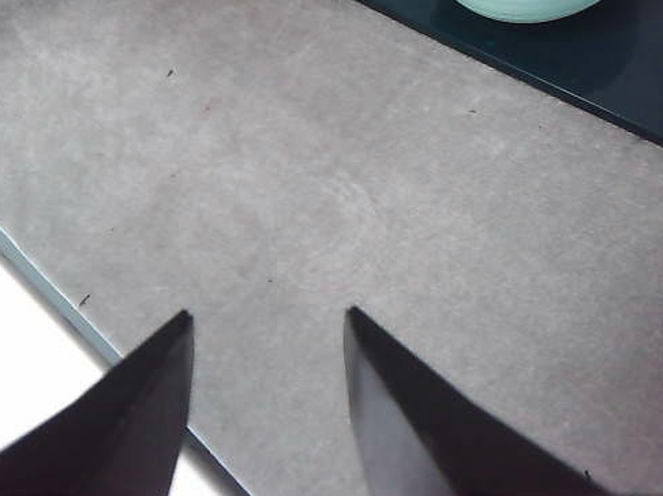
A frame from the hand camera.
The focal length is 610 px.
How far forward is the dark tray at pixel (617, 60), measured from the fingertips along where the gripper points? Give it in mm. 214 mm
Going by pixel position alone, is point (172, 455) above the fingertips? No
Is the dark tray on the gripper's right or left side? Right
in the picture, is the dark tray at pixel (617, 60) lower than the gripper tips No
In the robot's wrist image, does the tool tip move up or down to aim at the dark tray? Up
